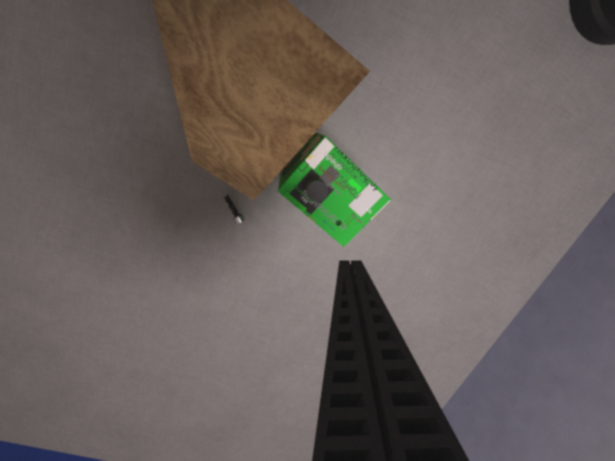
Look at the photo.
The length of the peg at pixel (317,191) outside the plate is 1 centimeter.
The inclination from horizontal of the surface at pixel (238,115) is 62 degrees.
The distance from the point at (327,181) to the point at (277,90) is 10 centimeters.
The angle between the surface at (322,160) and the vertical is 90 degrees.
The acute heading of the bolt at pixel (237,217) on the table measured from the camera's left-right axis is 65 degrees.
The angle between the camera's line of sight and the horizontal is 69 degrees.
